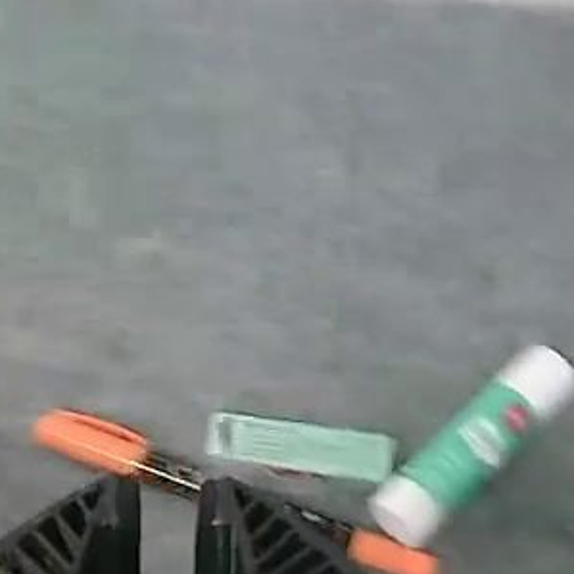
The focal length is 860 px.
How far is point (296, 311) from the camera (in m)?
0.334
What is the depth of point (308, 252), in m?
0.348
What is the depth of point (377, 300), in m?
0.334
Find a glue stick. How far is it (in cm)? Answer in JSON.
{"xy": [473, 446], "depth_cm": 28.3}
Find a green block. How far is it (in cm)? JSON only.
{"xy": [300, 442], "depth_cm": 29.4}
